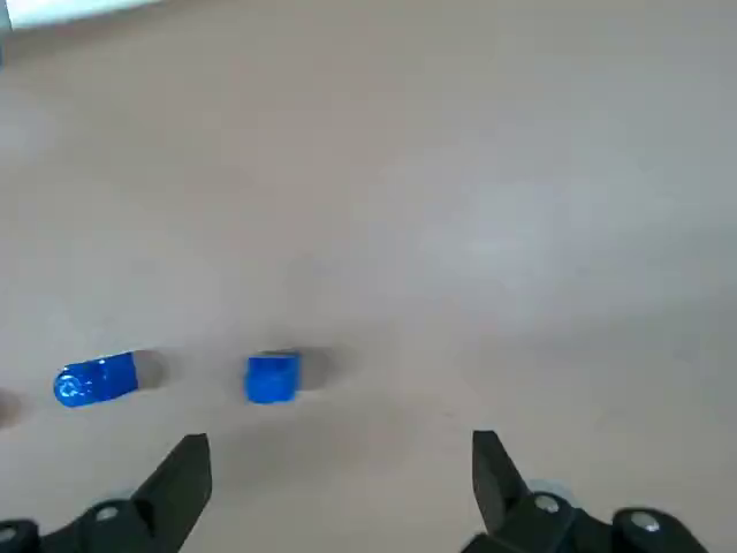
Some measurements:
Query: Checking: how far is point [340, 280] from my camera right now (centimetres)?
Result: 37.5 cm
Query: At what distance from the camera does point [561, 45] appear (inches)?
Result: 15.0 in
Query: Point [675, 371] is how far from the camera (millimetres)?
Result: 369 mm
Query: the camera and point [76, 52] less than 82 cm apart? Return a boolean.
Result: true
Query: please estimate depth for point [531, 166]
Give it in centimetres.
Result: 37.8 cm
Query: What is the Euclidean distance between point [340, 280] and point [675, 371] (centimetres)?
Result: 29.0 cm
